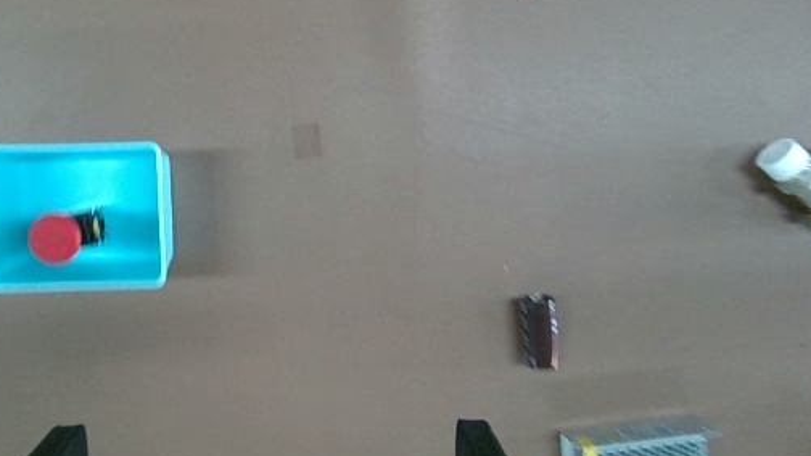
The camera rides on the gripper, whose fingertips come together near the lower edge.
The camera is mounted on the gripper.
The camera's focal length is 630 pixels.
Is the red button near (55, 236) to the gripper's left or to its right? The answer is left.
